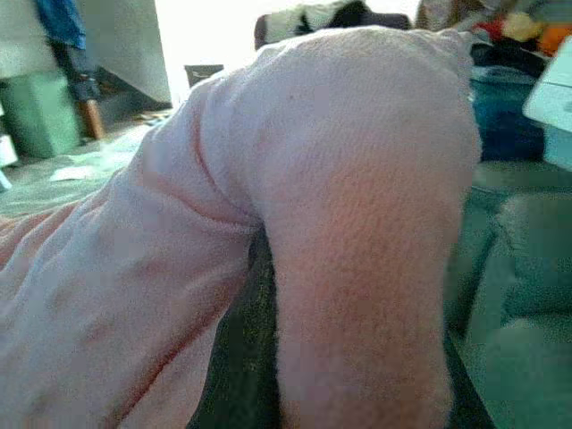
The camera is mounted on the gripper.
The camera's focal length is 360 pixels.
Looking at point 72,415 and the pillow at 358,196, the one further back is point 72,415.
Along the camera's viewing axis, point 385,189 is 0.06 m out.
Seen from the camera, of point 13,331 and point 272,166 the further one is point 13,331.
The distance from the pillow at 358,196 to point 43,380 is 0.10 m.
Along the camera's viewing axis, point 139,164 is 0.12 m out.
